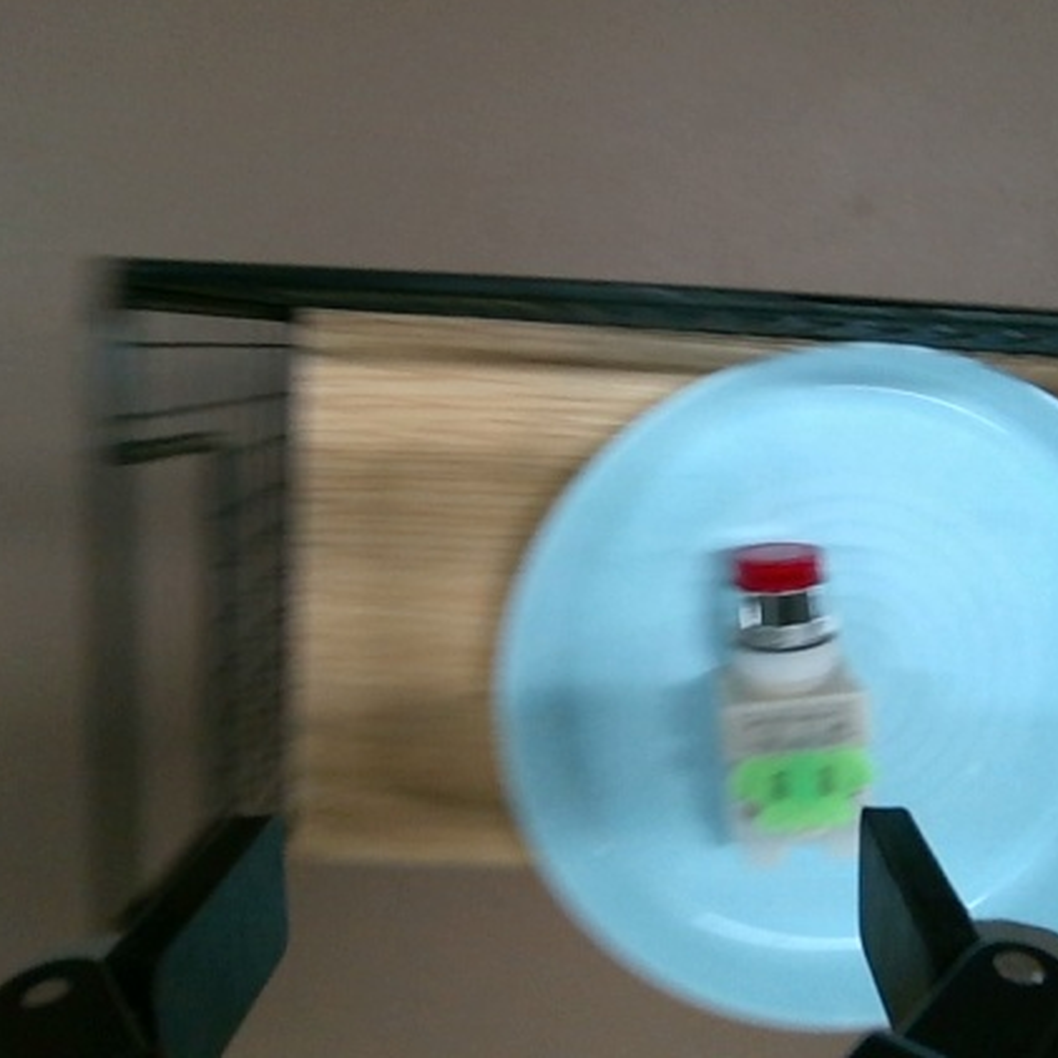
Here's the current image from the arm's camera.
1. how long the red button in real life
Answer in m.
At its longest, the red button measures roughly 0.083 m.
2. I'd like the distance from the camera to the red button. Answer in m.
From where the picture was taken, the red button is about 0.266 m away.
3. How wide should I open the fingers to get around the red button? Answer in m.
The real width of the red button is roughly 0.038 m.
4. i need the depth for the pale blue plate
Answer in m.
In camera coordinates, the pale blue plate has a depth of 0.273 m.
